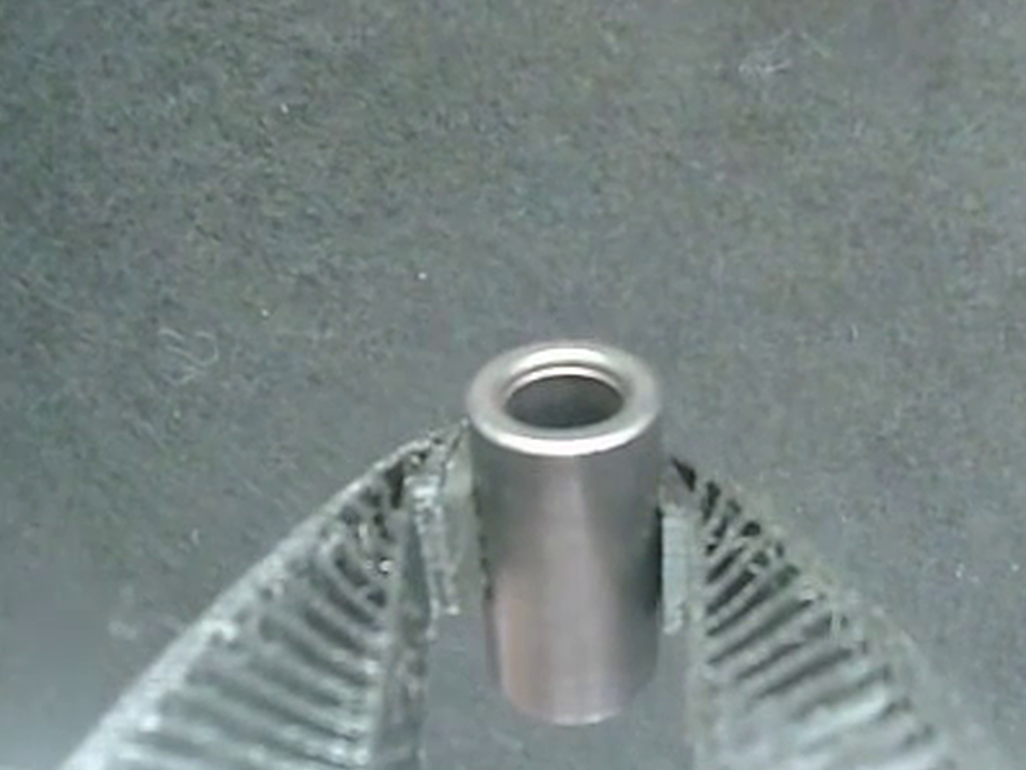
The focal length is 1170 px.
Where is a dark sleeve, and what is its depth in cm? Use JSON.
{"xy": [564, 530], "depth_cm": 11.6}
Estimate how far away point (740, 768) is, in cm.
8.7
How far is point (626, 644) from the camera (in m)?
0.125
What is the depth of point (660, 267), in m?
0.206
